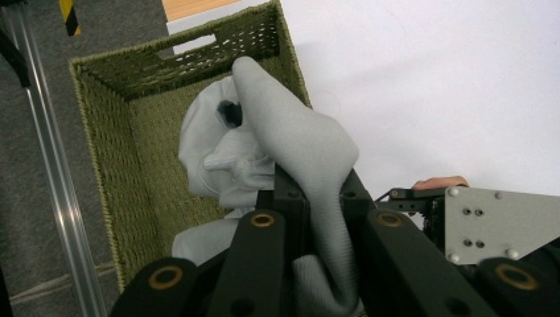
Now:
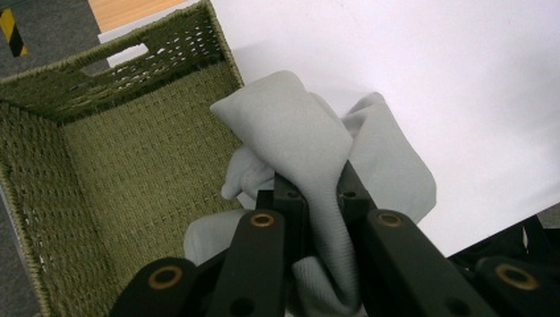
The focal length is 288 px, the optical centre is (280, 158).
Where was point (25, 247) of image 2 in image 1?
[103, 200]
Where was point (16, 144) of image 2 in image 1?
[98, 112]
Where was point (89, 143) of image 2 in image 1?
[149, 119]
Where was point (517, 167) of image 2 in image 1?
[548, 183]
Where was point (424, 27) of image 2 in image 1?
[469, 41]
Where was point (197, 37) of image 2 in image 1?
[259, 33]
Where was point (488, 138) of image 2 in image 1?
[521, 152]
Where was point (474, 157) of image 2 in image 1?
[506, 170]
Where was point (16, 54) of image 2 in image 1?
[71, 33]
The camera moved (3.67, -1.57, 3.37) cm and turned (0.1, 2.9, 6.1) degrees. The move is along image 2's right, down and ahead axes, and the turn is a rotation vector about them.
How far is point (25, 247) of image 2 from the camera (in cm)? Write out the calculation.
In image 1: (103, 200)
Lens distortion: small
With the camera's turn undone = (103, 200) rotated by (-0.1, -2.9, -6.1) degrees = (88, 222)
Disparity in x = 88 − 25 = 63 px
Pixels from centre = 88 − 280 = -192 px
Depth = (focal length × move right − pixels from centre × move ahead) / disparity = (288 × 3.67 − (-192) × 3.37) / 63 = (1056.96 − (-647.04)) / 63 = 1704 / 63 = 27.0 cm
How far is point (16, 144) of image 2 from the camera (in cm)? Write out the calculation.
In image 1: (98, 112)
Lens distortion: small
With the camera's turn undone = (98, 112) rotated by (-0.1, -2.9, -6.1) degrees = (73, 132)
Disparity in x = 73 − 16 = 57 px
Pixels from centre = 73 − 280 = -207 px
Depth = (focal length × move right − pixels from centre × move ahead) / disparity = (288 × 3.67 − (-207) × 3.37) / 57 = (1056.96 − (-697.59)) / 57 = 1754.55 / 57 = 30.8 cm
